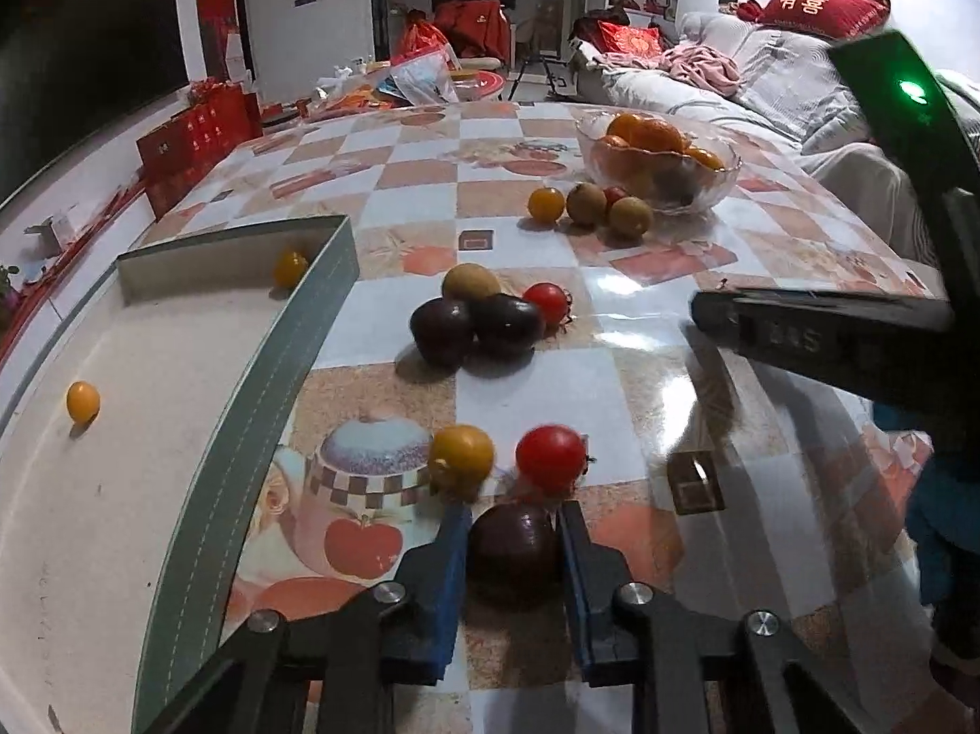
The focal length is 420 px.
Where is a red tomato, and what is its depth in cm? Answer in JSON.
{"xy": [551, 457], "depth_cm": 12.5}
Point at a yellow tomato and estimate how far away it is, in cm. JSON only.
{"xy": [461, 453], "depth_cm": 12.3}
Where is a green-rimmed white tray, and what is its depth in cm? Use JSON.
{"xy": [286, 350], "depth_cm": 14.3}
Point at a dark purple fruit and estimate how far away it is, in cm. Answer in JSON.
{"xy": [514, 544], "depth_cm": 10.5}
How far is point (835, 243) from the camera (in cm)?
27.4
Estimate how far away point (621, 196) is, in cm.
24.0
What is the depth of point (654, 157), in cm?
21.7
